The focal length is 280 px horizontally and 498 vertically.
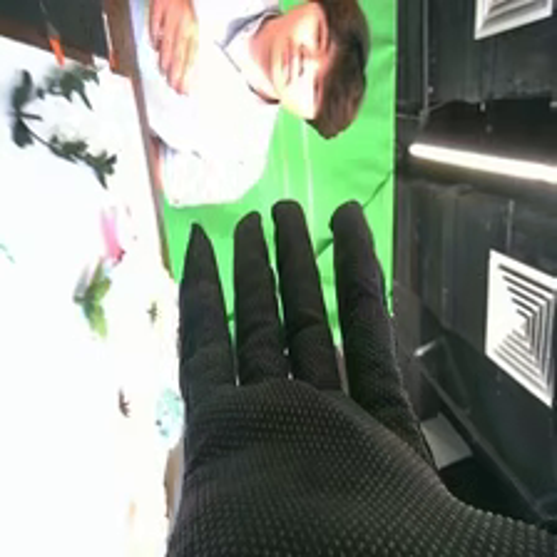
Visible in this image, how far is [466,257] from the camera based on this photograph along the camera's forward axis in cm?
212.7

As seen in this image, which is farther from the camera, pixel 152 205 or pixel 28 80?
pixel 152 205

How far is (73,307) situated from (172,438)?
0.189 meters

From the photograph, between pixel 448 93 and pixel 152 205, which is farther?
pixel 448 93

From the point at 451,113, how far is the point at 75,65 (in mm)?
2616

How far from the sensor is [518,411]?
2124mm

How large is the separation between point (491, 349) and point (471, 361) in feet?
1.452

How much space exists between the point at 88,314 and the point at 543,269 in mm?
2268

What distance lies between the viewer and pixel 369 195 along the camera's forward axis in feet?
4.864

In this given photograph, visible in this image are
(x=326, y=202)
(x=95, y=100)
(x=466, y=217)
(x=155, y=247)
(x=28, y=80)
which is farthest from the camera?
(x=466, y=217)

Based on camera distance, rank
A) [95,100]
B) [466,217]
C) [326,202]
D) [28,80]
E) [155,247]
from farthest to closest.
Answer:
1. [466,217]
2. [326,202]
3. [155,247]
4. [95,100]
5. [28,80]

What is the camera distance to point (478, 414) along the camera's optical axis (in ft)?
8.052

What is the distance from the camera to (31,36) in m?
0.214

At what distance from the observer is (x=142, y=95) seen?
0.467 meters

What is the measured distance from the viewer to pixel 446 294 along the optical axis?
2.350 meters

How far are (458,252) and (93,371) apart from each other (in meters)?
2.493

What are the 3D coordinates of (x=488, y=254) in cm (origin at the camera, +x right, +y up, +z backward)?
(146.5, 8.6, -196.8)

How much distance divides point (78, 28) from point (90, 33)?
29mm

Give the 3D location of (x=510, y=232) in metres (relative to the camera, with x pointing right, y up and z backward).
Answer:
(1.503, 0.162, -1.820)

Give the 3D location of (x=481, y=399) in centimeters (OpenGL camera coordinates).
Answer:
(172.7, -59.6, -240.6)

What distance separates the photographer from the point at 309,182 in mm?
1367

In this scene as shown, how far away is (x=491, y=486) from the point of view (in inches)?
104.50

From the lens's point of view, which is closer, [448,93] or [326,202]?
[326,202]
